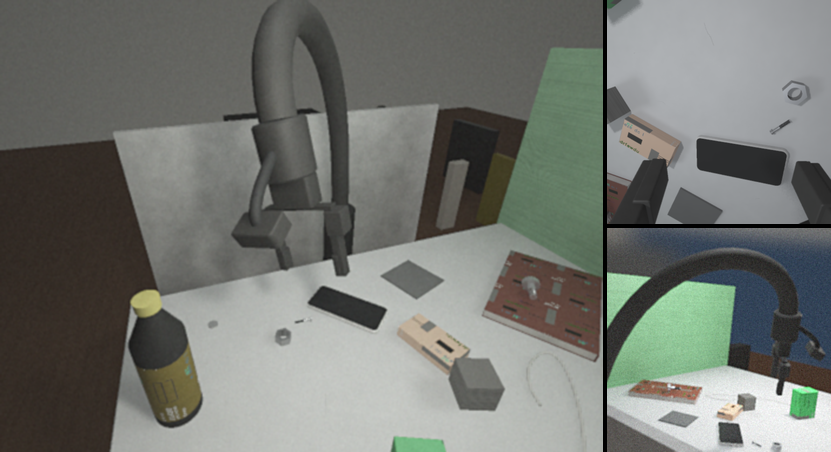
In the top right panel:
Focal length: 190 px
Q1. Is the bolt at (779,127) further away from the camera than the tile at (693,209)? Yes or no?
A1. no

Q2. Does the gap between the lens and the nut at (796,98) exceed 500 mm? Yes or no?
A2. no

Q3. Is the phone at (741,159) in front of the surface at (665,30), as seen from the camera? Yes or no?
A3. no

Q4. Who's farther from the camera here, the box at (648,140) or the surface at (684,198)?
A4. surface at (684,198)

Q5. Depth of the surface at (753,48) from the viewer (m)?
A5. 0.239

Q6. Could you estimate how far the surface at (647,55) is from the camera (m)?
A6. 0.277

